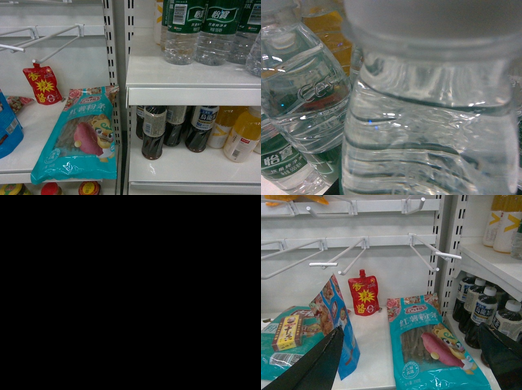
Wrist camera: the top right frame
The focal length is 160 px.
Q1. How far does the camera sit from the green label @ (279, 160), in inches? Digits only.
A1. 6.0

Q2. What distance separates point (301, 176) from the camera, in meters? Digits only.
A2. 0.179

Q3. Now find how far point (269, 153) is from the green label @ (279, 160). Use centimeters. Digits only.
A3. 1.4

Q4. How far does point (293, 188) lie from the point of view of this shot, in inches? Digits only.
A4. 7.4

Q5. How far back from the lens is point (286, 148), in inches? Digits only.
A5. 6.0

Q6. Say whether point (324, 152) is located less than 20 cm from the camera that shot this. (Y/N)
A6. Y

